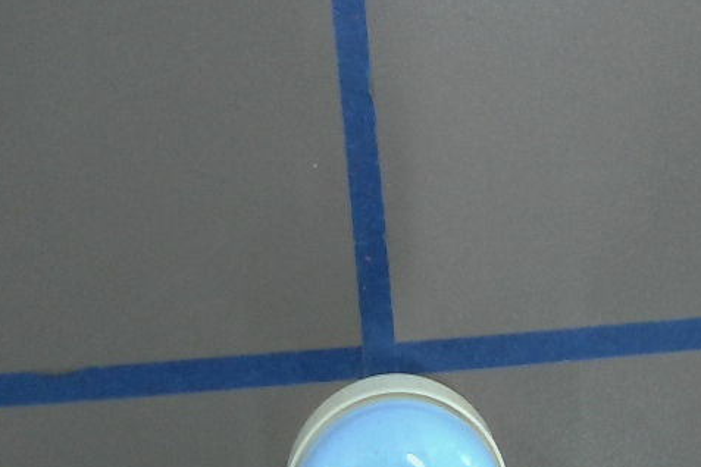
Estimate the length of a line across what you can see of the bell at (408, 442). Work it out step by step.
Physical size ≈ 5.6 cm
Edge pixels: (294, 442), (494, 442)
Size in the image = 494 - 294 = 200 px
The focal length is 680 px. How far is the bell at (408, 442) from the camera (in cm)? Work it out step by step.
Distance = focal length · physical size / size in the image = 680 · 5.6 / 200 = 19.0 cm
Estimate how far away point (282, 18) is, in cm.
20.9
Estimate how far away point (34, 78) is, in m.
0.205
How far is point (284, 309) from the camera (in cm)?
20.6
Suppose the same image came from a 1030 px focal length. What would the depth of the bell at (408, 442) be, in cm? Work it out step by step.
Distance = focal length · physical size / size in the image = 1030 · 5.6 / 200 = 28.8 cm
